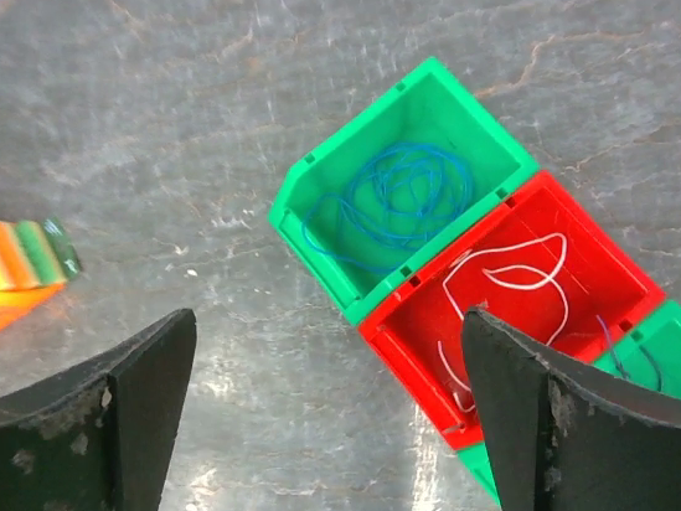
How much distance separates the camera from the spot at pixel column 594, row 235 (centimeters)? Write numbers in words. Thirty-four centimetres.
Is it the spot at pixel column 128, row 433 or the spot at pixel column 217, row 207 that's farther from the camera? The spot at pixel column 217, row 207.
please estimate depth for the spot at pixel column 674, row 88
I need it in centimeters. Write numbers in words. Forty-three centimetres.
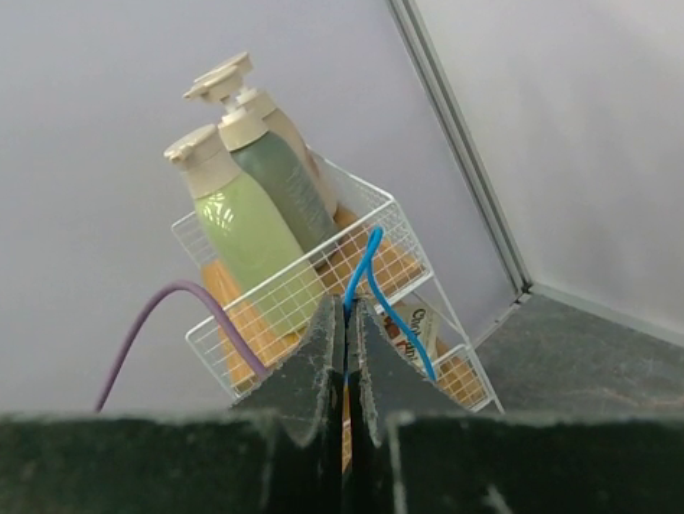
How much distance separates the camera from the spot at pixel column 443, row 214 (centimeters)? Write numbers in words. Ninety-nine centimetres.
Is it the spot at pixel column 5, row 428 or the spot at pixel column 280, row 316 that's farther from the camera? The spot at pixel column 280, row 316.
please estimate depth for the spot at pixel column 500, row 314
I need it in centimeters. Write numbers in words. One hundred five centimetres.
